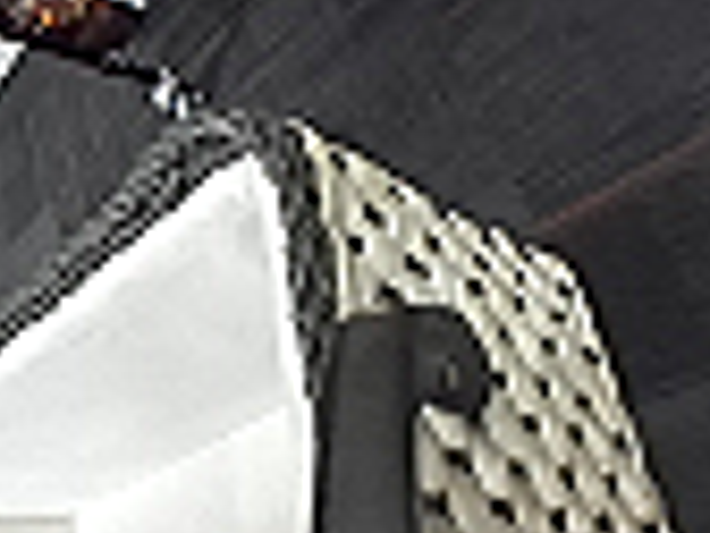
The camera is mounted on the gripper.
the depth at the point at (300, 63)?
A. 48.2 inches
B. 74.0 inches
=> A. 48.2 inches
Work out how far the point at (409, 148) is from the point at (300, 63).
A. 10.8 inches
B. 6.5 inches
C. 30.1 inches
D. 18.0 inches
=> A. 10.8 inches
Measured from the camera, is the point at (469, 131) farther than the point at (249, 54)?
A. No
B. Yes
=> A. No
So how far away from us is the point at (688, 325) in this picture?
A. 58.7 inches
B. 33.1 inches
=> B. 33.1 inches
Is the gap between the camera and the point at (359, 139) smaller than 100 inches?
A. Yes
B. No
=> A. Yes
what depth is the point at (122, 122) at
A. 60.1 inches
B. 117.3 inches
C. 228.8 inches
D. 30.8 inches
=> A. 60.1 inches
